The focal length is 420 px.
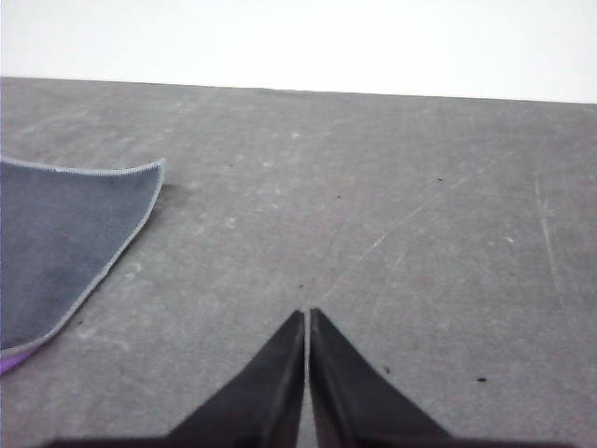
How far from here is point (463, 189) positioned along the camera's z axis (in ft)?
1.390

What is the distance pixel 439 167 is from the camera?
1.524 ft

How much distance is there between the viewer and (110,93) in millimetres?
679

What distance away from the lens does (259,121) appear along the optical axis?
1.904 feet

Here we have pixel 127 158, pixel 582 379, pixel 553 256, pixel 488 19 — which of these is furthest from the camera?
pixel 488 19

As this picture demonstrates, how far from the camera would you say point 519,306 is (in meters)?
0.287

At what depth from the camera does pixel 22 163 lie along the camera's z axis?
43.7 cm

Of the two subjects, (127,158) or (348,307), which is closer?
(348,307)

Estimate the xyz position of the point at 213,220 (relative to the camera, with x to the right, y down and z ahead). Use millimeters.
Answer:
(-83, -2, 374)

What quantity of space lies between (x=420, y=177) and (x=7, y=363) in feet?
1.237

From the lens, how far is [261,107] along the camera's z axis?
630 mm

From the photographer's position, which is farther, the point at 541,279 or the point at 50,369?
the point at 541,279

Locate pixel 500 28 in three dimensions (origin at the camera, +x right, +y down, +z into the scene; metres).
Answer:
(0.279, -0.280, 0.610)

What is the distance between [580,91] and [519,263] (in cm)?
46.2

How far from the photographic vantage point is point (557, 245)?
13.54 inches

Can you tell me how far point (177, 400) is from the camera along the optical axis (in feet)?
0.748

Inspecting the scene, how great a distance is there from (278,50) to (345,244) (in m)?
0.445

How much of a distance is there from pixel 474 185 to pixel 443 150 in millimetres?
85

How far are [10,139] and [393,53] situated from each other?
539mm

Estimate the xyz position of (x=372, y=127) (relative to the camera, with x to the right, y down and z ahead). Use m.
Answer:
(0.089, -0.128, 0.566)

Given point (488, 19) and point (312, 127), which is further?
point (488, 19)

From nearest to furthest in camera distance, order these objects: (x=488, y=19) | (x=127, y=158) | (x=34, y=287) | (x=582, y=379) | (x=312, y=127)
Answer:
(x=582, y=379) < (x=34, y=287) < (x=127, y=158) < (x=312, y=127) < (x=488, y=19)

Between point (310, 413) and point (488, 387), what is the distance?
0.100 m
